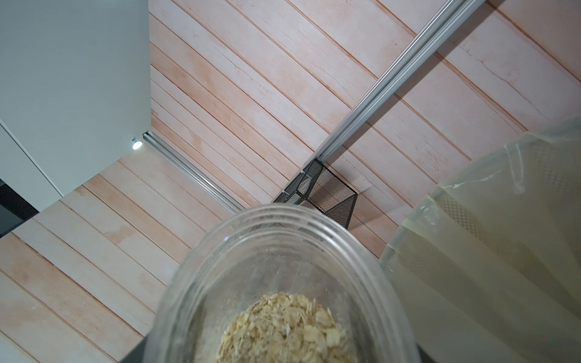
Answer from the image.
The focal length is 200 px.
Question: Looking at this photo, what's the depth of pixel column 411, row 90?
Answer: I'd estimate 36.7 centimetres.

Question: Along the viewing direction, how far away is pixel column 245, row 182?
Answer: 73.2 centimetres.

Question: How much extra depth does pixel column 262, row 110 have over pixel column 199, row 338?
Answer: 46.5 centimetres.

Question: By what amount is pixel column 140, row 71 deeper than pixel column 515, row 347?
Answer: I'd say 43.6 centimetres.

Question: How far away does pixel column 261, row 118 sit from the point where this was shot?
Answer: Close to 54.7 centimetres.

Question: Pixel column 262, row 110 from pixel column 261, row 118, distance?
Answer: That's roughly 2.2 centimetres.

